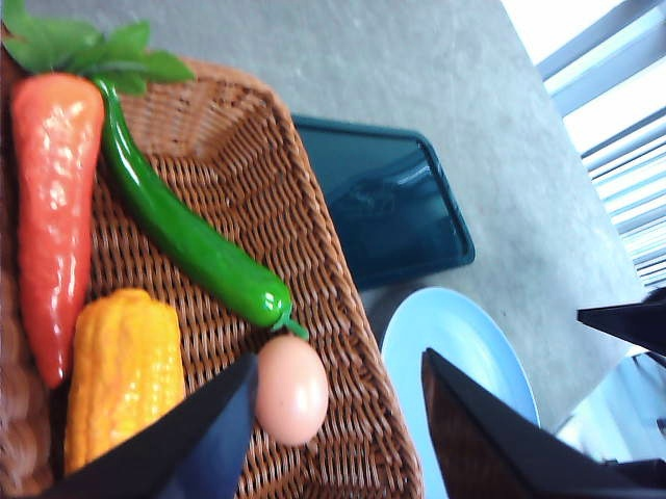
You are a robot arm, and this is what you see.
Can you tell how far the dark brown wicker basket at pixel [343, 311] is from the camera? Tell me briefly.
The dark brown wicker basket at pixel [343, 311] sits 29.4 centimetres from the camera.
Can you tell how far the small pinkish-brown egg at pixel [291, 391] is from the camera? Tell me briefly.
The small pinkish-brown egg at pixel [291, 391] sits 25.4 centimetres from the camera.
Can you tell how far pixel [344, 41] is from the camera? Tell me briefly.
Pixel [344, 41] sits 53.2 centimetres from the camera.
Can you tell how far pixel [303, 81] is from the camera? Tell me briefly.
Pixel [303, 81] sits 45.3 centimetres from the camera.
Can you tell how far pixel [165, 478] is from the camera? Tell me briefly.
Pixel [165, 478] sits 7.2 centimetres from the camera.
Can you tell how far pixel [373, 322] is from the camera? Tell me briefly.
Pixel [373, 322] sits 38.8 centimetres from the camera.
